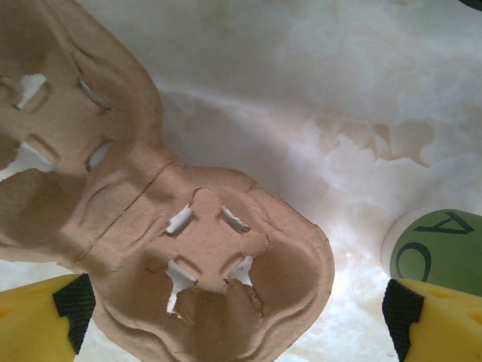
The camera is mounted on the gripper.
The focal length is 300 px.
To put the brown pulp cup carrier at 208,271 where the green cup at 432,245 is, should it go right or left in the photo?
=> right
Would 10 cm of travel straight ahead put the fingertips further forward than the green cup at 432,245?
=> yes
